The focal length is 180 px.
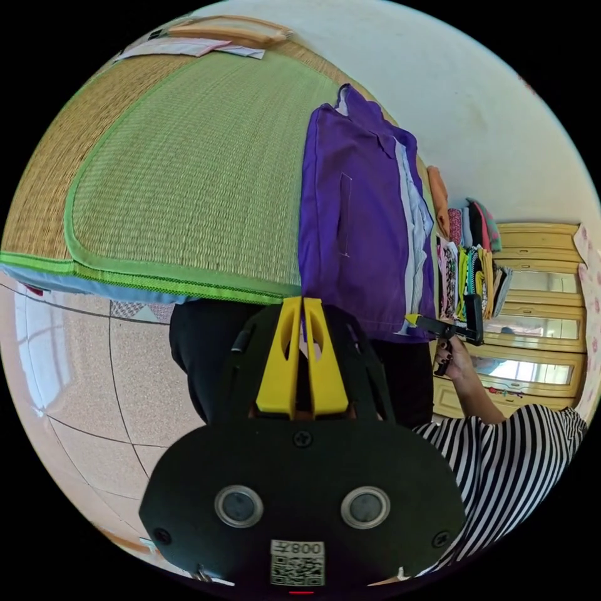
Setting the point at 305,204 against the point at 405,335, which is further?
the point at 405,335

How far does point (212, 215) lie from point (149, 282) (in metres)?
0.110

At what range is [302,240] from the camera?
0.255 m

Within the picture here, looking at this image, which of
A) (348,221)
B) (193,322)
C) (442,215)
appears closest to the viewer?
(193,322)

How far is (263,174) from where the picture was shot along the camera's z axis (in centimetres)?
22.1

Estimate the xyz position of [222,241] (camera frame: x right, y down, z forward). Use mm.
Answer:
(-100, -80, 193)

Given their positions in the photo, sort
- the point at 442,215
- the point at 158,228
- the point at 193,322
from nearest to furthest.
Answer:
the point at 158,228, the point at 193,322, the point at 442,215

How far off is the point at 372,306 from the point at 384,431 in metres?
0.359

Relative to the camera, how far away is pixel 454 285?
29.46 inches

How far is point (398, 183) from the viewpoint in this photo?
47.0 cm

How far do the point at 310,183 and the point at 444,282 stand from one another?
938 mm

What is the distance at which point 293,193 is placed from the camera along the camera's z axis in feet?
0.843

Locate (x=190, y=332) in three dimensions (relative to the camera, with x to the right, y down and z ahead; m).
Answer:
(-0.157, 0.035, 0.212)

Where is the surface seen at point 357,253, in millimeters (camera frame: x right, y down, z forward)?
(109, -108, 339)

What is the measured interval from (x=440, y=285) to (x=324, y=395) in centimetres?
106.6

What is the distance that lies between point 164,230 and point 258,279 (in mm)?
132

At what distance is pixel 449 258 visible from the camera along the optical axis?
763mm

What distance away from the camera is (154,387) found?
589mm

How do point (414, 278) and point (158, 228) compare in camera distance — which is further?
point (414, 278)

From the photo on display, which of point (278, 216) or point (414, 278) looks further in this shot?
point (414, 278)

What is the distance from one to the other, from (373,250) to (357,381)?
0.365 meters

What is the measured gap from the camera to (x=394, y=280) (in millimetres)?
428

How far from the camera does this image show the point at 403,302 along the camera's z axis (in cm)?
46.0
